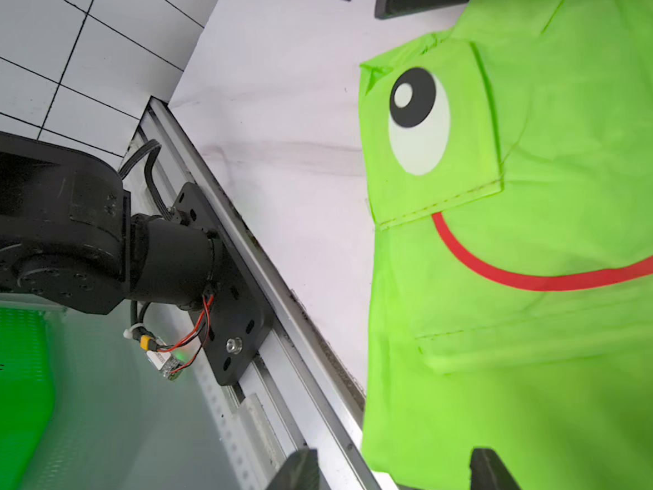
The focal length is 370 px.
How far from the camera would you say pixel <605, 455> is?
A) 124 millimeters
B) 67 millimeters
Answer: A) 124 millimeters
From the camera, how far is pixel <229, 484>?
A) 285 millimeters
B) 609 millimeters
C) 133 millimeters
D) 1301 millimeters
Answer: A) 285 millimeters
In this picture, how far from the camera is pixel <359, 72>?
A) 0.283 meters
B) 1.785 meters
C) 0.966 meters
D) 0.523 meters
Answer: A) 0.283 meters
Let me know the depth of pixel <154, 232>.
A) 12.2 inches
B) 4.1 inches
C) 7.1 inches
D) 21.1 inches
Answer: A) 12.2 inches
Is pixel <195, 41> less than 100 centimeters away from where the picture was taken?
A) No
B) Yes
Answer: B) Yes
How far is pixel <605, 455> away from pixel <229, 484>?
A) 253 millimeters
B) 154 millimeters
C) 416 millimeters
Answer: A) 253 millimeters
